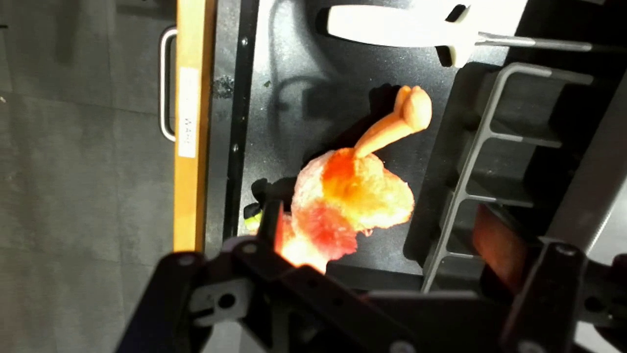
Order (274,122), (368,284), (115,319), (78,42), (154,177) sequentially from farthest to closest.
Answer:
(115,319)
(154,177)
(78,42)
(368,284)
(274,122)

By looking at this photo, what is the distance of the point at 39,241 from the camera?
1.396 m

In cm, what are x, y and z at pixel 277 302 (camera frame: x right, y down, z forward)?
(-1.0, 3.3, 9.3)

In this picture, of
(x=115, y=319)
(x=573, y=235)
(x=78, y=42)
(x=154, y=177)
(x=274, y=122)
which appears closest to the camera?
(x=573, y=235)

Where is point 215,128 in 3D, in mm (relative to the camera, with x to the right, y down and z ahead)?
(-85, -42, 308)

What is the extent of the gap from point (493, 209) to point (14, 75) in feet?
4.897

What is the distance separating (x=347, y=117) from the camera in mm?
354

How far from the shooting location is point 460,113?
0.348m

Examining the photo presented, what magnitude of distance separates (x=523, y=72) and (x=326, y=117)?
173mm

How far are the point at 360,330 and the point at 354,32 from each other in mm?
284

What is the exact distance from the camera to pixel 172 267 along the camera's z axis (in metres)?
0.102

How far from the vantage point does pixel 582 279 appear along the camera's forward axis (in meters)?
0.099

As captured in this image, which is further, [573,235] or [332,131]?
[332,131]

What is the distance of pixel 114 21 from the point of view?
1087mm

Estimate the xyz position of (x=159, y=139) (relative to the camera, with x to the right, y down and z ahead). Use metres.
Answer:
(-0.530, -0.128, 1.229)

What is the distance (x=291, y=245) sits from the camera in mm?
336

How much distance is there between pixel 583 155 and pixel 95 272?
1650 mm

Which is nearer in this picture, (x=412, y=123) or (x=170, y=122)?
(x=412, y=123)

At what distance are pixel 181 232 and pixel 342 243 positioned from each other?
147 millimetres

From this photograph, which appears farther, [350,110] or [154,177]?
[154,177]

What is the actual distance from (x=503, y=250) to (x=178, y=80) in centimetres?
23.7

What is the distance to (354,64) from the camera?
1.092ft

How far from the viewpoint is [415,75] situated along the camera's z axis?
13.23 inches
